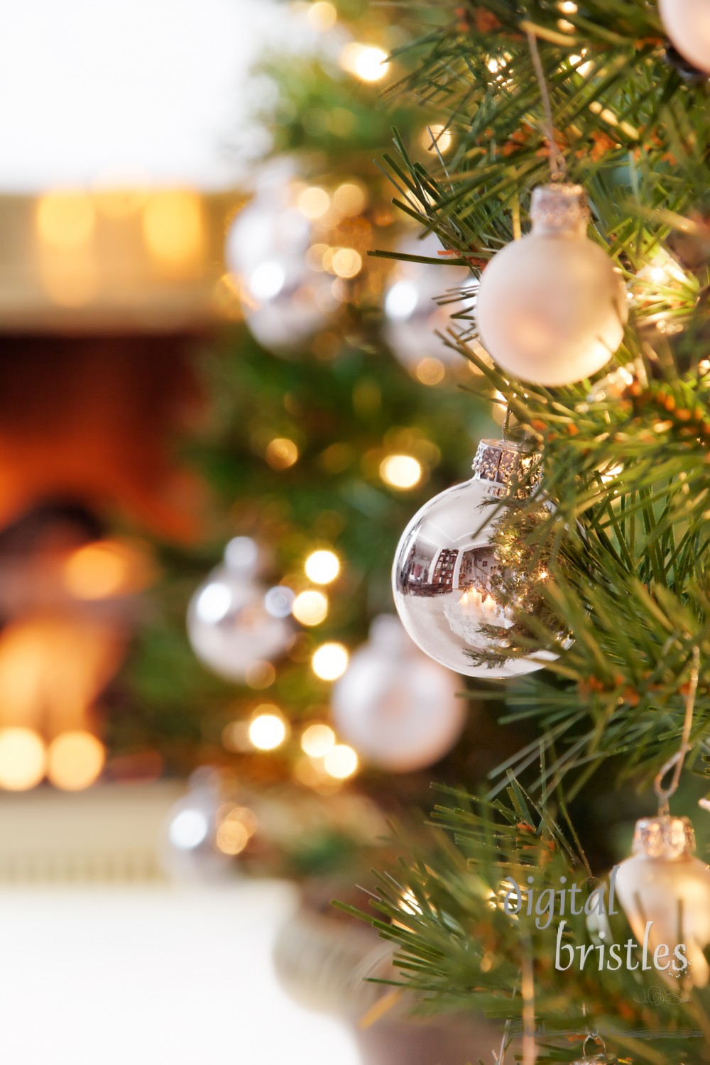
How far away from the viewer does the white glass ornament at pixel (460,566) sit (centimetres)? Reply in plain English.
50 centimeters or so.
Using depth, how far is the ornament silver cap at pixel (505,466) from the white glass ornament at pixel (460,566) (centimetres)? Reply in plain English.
Best guess: 4 centimeters.
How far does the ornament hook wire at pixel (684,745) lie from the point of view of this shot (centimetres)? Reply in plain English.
Approximately 46 centimeters.
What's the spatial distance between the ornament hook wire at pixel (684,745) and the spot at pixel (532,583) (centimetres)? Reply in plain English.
Around 7 centimeters.
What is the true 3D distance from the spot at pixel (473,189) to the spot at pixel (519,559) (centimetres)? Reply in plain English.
Around 11 centimeters.
